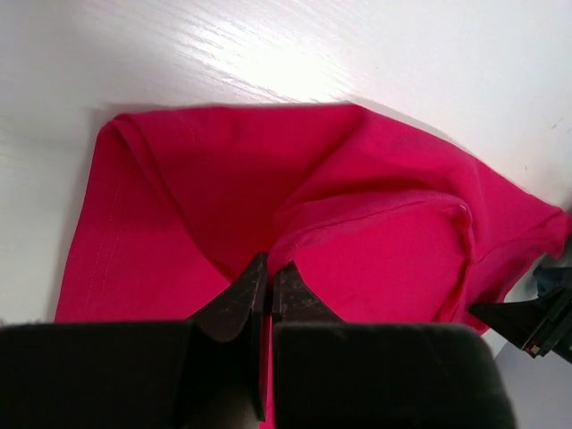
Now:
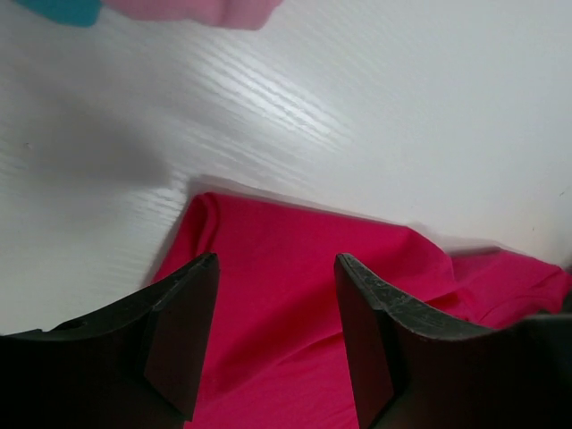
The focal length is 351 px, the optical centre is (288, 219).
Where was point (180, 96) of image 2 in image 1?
[73, 57]
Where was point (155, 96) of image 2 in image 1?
[42, 60]
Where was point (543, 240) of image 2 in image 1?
[540, 178]
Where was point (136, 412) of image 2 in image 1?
on the gripper
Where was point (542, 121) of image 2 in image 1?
[519, 45]
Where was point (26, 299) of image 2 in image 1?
out of view
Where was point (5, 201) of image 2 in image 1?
out of view
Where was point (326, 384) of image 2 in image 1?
hidden
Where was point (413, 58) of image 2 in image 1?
out of view
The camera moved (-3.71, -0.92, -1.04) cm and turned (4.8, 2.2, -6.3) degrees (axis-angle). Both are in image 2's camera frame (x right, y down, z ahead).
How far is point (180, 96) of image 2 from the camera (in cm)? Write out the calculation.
Same point in image 1: (73, 57)
Lens distortion: small
With the camera's turn undone = (73, 57) rotated by (-4.8, -2.2, 6.3) degrees = (80, 65)
Shift in x = 80 - 180 = -100 px
Pixels from centre = 80 - 288 = -208 px
Depth = (focal length * move right - pixels from centre * move ahead) / shift = (351 * (-3.71) - (-208) * (-1.04)) / (-100) = (-1302.21 - 216.32) / (-100) = -1518.53 / (-100) = 15.2 cm
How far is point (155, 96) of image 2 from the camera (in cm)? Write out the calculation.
Same point in image 1: (42, 60)
Lens distortion: small
With the camera's turn undone = (42, 60) rotated by (-4.8, -2.2, 6.3) degrees = (48, 64)
Shift in x = 48 - 155 = -107 px
Pixels from centre = 48 - 288 = -240 px
Depth = (focal length * move right - pixels from centre * move ahead) / shift = (351 * (-3.71) - (-240) * (-1.04)) / (-107) = (-1302.21 - 249.6) / (-107) = -1551.81 / (-107) = 14.5 cm
